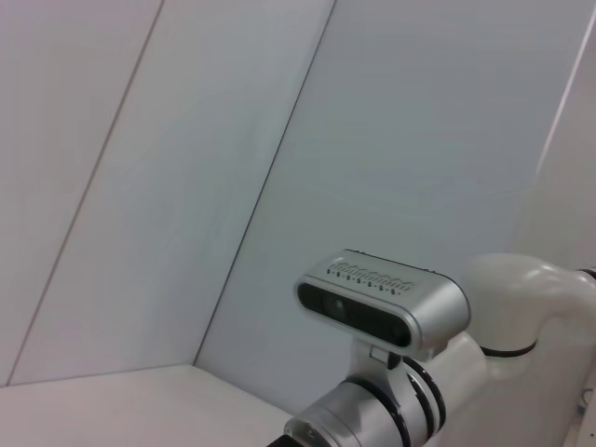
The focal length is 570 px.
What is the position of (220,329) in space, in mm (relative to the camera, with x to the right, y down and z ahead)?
(-118, 170, 937)

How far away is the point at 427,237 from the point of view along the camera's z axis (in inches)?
34.21

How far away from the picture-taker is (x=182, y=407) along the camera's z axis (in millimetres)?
720

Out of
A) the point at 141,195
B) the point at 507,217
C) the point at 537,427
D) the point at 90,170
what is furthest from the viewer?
the point at 537,427

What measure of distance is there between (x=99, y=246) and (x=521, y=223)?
0.59m

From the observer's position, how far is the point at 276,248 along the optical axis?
93.4 centimetres

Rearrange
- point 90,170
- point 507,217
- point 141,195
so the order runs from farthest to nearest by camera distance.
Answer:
point 507,217, point 141,195, point 90,170

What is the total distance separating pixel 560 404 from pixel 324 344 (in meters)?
1.20

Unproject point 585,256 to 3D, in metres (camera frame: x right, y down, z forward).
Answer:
(0.919, 0.095, 1.796)

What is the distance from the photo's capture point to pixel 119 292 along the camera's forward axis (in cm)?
69.4

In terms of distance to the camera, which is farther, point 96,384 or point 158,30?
point 96,384

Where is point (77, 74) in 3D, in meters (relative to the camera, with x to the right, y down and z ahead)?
(-0.195, -0.138, 0.521)

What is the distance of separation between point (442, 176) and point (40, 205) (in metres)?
0.58

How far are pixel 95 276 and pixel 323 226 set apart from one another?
0.39m

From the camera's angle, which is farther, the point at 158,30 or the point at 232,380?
the point at 232,380

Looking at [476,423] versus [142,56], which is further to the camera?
[476,423]

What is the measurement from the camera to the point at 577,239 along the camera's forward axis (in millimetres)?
1808

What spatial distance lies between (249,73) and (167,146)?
18.7 cm

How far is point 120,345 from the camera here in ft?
2.41

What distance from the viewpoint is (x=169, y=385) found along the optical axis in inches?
30.92

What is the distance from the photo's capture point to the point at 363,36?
0.95 meters

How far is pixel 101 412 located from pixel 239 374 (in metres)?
0.33

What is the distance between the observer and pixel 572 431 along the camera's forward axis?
5.589 ft
